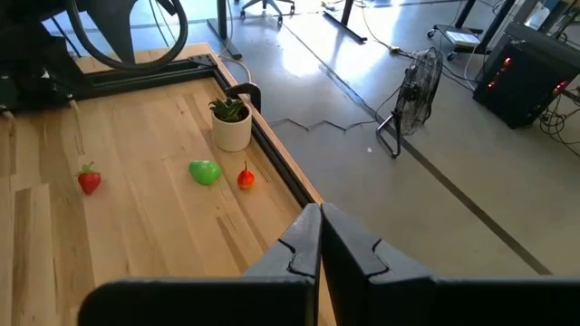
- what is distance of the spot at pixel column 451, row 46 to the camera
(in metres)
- about 3.177 metres
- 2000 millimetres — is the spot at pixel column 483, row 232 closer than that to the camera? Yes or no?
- yes
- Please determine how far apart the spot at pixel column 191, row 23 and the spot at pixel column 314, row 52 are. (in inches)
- about 49.4 inches
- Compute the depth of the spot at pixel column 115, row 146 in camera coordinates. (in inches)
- about 22.0 inches
